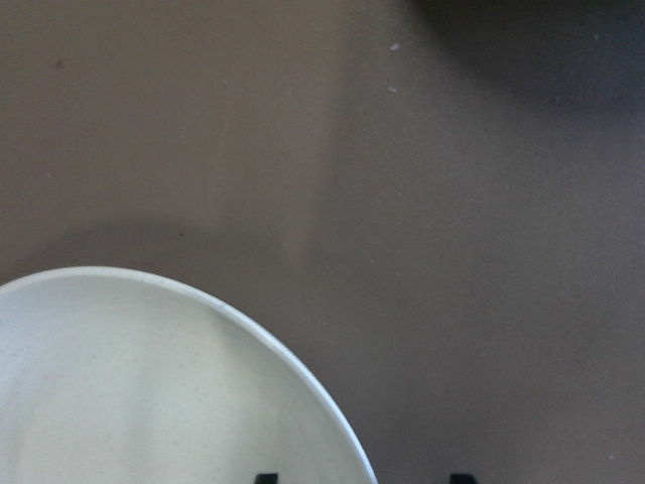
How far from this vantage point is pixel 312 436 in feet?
0.562

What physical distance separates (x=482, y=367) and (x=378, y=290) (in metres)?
0.045

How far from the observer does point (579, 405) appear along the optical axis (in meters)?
0.161

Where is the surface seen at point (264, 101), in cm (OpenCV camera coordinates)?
(-2.2, -5.1, 17.2)

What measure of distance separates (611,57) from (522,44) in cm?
2.8

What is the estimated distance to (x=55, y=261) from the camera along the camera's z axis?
0.193m

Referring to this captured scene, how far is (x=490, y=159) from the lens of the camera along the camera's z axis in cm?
16.0

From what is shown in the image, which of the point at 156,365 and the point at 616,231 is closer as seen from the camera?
the point at 616,231

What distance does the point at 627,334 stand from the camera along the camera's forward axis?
15.6cm

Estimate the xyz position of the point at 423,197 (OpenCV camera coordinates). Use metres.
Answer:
(0.035, -0.015, 0.165)

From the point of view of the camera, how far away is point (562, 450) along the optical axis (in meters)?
0.163

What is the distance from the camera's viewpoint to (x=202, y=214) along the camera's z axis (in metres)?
0.180

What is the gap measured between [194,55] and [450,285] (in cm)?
12.8

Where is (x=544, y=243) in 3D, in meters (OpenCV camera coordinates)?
(0.075, 0.001, 0.159)

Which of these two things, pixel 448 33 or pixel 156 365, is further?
pixel 156 365

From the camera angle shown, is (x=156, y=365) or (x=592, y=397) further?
(x=156, y=365)

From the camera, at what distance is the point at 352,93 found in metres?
0.166

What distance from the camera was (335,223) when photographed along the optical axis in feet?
0.561

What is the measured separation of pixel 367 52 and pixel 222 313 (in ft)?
0.349

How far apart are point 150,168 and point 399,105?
9.8 centimetres
